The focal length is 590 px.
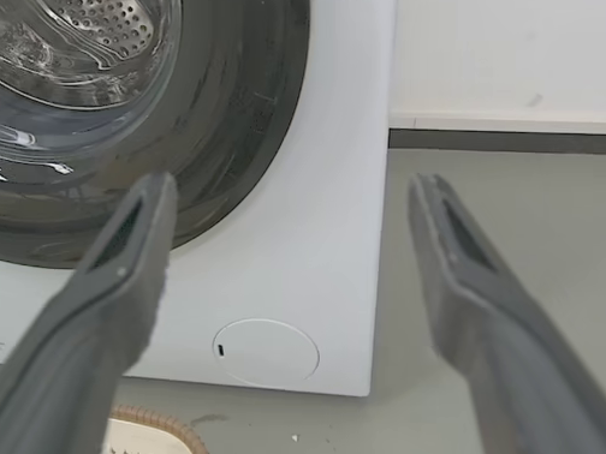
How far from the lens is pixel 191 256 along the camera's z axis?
22.62 inches

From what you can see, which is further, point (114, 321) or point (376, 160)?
point (376, 160)

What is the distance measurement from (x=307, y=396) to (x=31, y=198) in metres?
0.39

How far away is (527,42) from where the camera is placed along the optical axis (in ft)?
3.31

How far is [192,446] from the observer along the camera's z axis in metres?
0.50

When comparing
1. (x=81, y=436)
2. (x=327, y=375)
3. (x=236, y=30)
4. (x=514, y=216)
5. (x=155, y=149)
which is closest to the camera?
(x=81, y=436)

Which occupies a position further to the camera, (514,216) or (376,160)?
(514,216)

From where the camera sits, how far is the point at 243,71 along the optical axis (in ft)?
1.36

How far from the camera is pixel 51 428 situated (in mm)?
70

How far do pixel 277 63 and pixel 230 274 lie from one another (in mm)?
253

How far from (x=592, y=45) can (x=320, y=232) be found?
0.74 metres

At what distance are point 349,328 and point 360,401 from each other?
5.61 inches

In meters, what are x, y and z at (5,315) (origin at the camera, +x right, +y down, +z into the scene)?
(-0.335, 0.098, 0.664)

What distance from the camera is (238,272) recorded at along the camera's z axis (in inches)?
23.03

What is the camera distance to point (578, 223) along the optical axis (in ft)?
3.16

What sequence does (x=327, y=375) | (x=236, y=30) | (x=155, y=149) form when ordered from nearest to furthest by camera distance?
(x=236, y=30) < (x=155, y=149) < (x=327, y=375)

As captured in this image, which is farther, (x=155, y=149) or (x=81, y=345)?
(x=155, y=149)

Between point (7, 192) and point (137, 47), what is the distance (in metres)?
0.18

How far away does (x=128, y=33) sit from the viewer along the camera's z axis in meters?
0.50

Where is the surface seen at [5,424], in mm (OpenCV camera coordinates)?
(-34, 22, 68)

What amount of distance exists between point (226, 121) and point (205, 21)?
0.08m

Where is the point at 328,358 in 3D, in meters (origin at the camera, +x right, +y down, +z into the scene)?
(0.026, 0.138, 0.651)

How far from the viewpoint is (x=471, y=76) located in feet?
3.47
